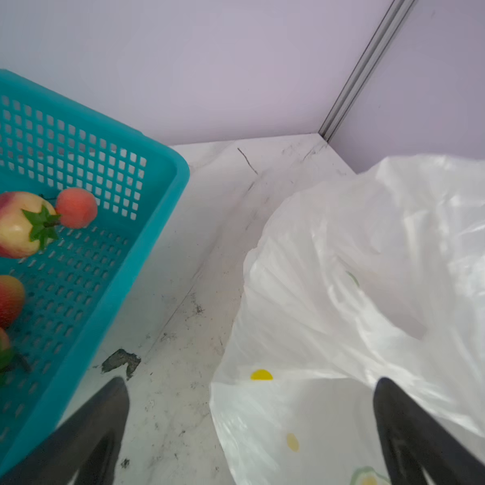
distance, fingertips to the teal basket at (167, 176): 23.4 centimeters.
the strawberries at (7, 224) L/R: Left.
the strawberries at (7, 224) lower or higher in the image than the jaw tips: Higher.
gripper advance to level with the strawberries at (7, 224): 16.1 centimeters.
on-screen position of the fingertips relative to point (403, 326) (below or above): Below.
